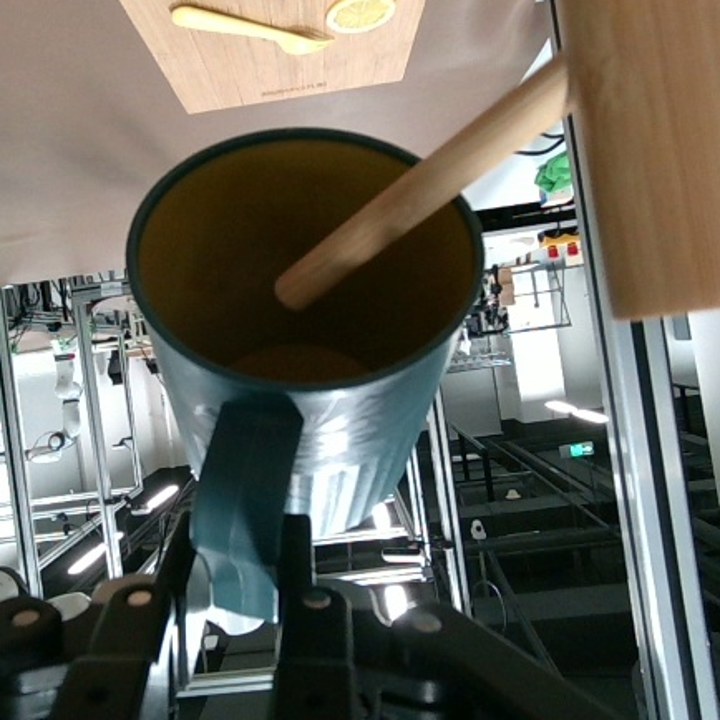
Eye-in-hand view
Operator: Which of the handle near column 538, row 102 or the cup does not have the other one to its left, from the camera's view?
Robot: the cup
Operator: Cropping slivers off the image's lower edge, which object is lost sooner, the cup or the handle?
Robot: the cup
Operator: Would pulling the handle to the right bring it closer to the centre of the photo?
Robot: no
